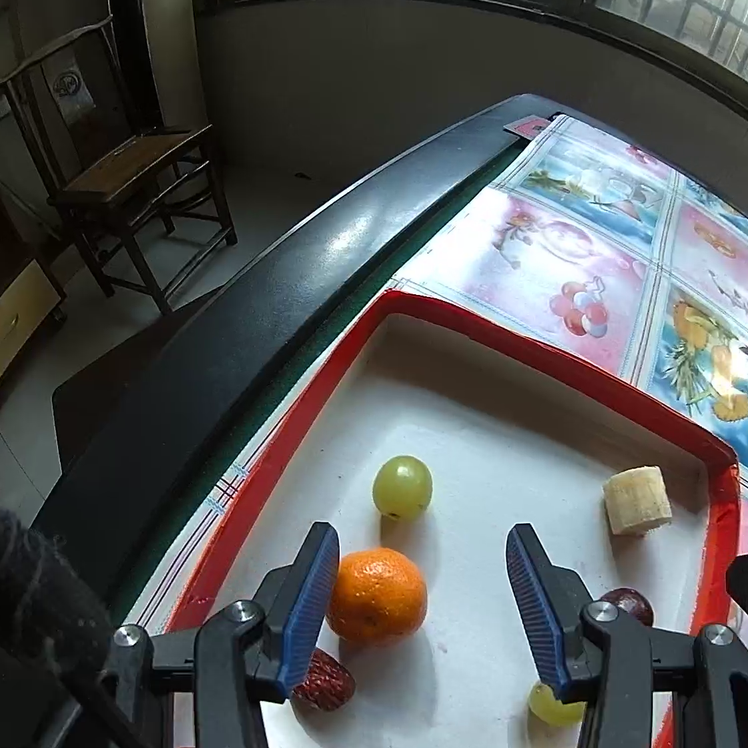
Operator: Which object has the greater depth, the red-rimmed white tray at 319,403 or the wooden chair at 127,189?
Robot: the wooden chair
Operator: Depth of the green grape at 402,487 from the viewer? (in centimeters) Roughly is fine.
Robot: about 15 centimeters
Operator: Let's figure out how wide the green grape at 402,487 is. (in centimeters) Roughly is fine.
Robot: about 2 centimeters
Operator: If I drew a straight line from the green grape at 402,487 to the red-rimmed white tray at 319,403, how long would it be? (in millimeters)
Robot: about 51 millimeters
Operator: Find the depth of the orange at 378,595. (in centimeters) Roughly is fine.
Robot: about 12 centimeters
